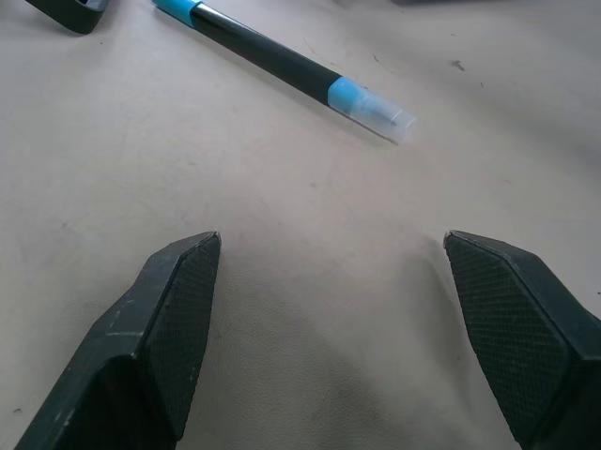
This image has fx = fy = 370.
Looking at this photo, what's the depth of the blue-tipped pen near (283, 70)? In millimetres, please. A rough figure will do.
Answer:
145 millimetres
Need the closer of the point at (490, 95) and the point at (121, 230) to the camera.
Answer:
the point at (121, 230)
Does the point at (215, 46) or the point at (386, 399) sit farther from the camera?
Answer:
the point at (215, 46)
